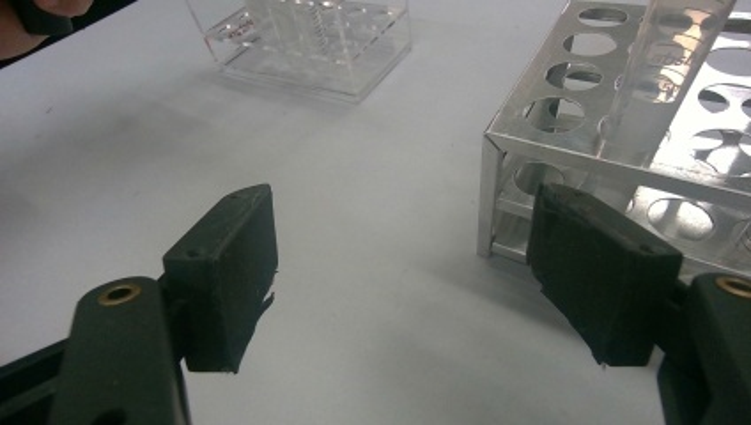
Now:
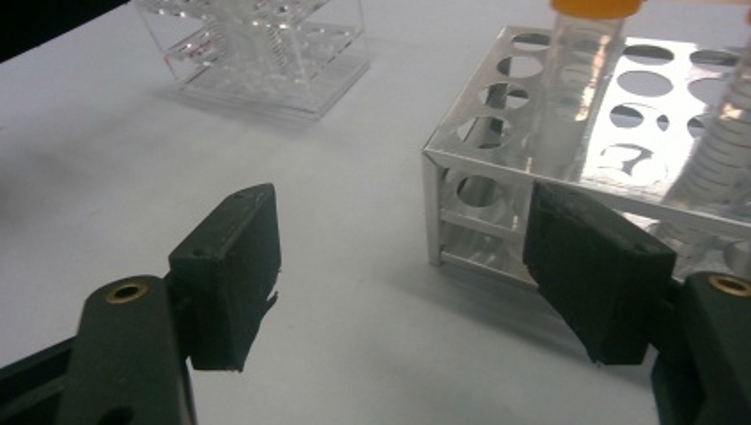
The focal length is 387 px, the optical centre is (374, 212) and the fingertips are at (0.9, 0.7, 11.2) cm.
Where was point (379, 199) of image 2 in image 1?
[424, 185]
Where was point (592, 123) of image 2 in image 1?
[680, 105]
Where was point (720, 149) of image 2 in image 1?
out of view
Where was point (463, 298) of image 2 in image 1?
[513, 292]
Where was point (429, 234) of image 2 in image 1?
[481, 224]
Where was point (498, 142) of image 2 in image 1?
[567, 126]
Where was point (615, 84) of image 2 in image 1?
[706, 62]
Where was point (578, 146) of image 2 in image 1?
[666, 130]
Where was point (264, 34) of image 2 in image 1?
[307, 13]
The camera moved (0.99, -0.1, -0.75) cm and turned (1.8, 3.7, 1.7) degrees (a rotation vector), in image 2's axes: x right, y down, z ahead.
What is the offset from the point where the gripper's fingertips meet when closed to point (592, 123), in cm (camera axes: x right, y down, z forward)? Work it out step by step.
In image 1: (680, 105)
Lens distortion: small
Without the rotation = (680, 105) rotated by (-1.8, -3.7, -1.7) degrees = (636, 114)
Shift in x = 636 - 592 = 44 px
Pixels from centre = 636 - 374 = 262 px
Depth = (focal length * move right - pixels from centre * move ahead) / shift = (387 * 0.99 - 262 * (-0.75)) / 44 = (383.13 - (-196.5)) / 44 = 579.63 / 44 = 13.2 cm
Right of the camera = (x - centre x) * depth / focal length = (592 - 374) * 13.2 / 387 = 7.4 cm
Down from the camera = (y - centre y) * depth / focal length = (123 - 212) * 13.2 / 387 = -3.0 cm
From the fingertips = (right, down, depth) - fingertips = (7.4, -3.0, 13.2) - (0.9, 0.7, 11.2) = (6.5, -3.7, 2.0) cm
Between the fingers? no
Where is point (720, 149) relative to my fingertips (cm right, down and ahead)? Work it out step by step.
In image 1: out of view, so can't triangulate
Estimated depth ~ 9.9 cm
Right of the camera = (x - centre x) * depth / focal length = (720 - 374) * 9.9 / 387 = 8.9 cm
Down from the camera = (y - centre y) * depth / focal length = (149 - 212) * 9.9 / 387 = -1.6 cm
From the fingertips = (right, down, depth) - fingertips = (8.9, -1.6, 9.9) - (0.9, 0.7, 11.2) = (8.0, -2.3, -1.3) cm
Between the fingers? no
